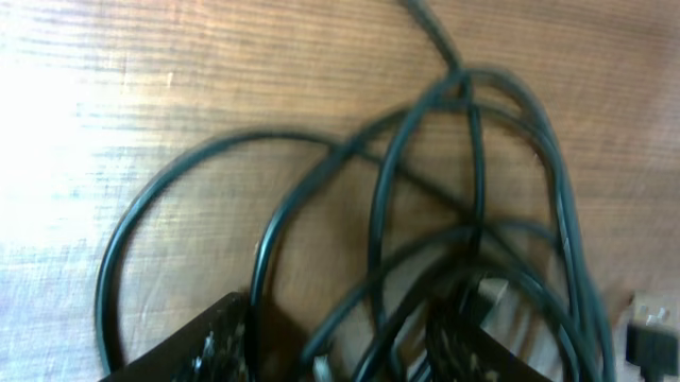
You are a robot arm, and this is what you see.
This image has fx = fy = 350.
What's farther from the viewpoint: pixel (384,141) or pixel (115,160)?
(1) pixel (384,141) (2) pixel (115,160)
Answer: 1
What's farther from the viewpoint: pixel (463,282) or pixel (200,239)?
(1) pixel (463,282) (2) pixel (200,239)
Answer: 1
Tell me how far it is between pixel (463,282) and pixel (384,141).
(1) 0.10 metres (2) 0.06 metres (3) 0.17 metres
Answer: 2
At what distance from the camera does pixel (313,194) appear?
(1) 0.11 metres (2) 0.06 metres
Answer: 1
